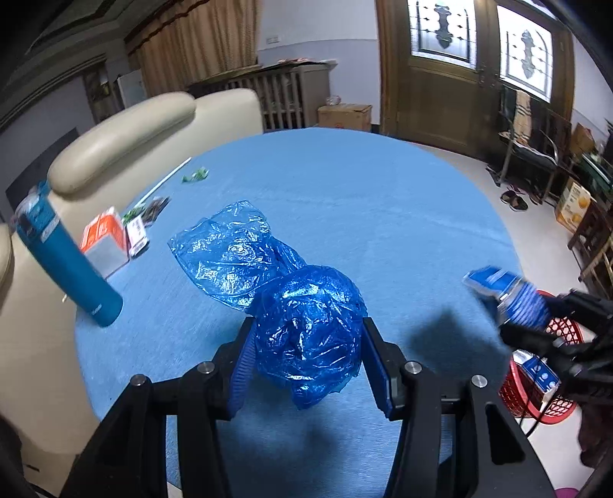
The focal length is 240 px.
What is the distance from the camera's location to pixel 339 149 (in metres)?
0.531

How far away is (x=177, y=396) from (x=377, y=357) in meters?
0.075

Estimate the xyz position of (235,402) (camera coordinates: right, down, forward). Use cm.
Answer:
(-2.4, 4.8, 6.8)

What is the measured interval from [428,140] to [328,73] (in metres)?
1.296

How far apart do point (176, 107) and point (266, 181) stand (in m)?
0.443

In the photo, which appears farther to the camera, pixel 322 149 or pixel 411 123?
pixel 411 123

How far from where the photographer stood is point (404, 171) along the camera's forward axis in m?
0.434

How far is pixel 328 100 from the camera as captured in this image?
198.4 cm

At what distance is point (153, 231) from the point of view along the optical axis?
0.380m

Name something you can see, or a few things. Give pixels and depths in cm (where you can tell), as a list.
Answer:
- red basket [536, 379]
- crumpled blue plastic bag [307, 326]: 9.7 cm
- orange-and-white box [105, 241]: 27.9 cm
- teal bottle [65, 264]
- white straw [162, 181]: 53.8 cm
- blue round table [383, 215]: 34.0 cm

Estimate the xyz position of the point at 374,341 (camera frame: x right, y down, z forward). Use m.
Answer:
(0.029, 0.033, 0.091)

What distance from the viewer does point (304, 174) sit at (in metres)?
0.449

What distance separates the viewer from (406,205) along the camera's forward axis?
354 mm

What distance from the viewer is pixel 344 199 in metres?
0.378

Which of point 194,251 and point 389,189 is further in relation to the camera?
point 389,189

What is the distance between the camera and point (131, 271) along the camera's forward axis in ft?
1.028

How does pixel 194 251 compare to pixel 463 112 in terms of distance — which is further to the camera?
pixel 463 112

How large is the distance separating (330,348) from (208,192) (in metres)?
0.453
